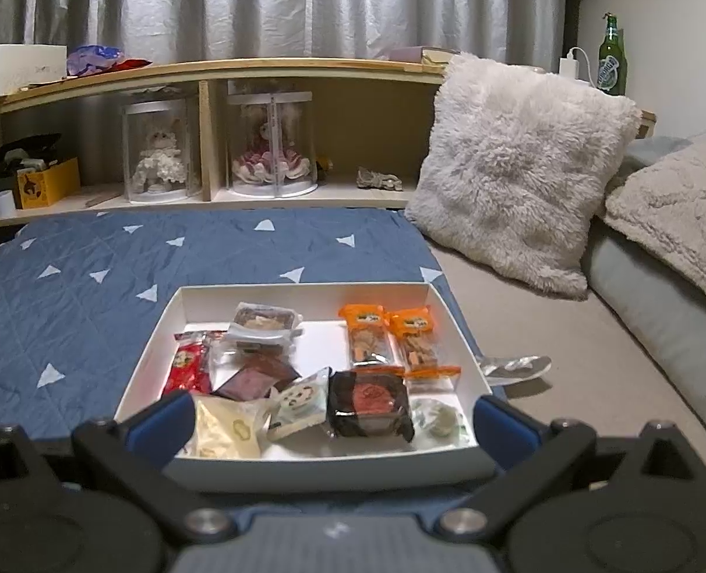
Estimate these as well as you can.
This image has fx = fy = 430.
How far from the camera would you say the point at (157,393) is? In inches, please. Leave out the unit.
16.1
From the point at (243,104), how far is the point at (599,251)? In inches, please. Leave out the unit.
28.7
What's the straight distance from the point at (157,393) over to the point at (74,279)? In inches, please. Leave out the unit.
12.2
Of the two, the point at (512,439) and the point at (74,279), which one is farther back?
point at (74,279)
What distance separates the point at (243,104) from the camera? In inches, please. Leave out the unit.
31.8
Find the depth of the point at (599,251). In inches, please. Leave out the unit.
25.9
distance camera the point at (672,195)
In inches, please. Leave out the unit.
19.7
